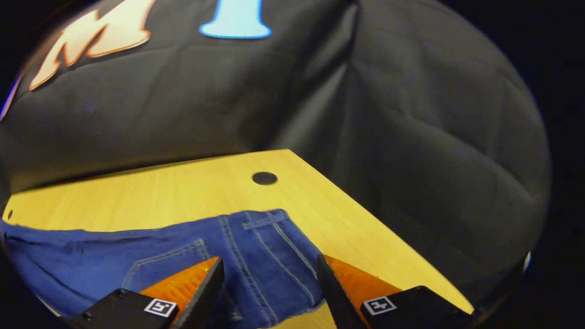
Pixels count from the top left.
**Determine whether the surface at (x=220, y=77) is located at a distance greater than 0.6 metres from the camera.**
No

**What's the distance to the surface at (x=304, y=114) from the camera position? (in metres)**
0.58 metres

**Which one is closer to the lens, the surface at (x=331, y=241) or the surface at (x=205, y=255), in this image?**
The surface at (x=205, y=255)

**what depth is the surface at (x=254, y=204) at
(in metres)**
0.32 metres

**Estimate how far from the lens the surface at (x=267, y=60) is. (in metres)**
0.41 metres

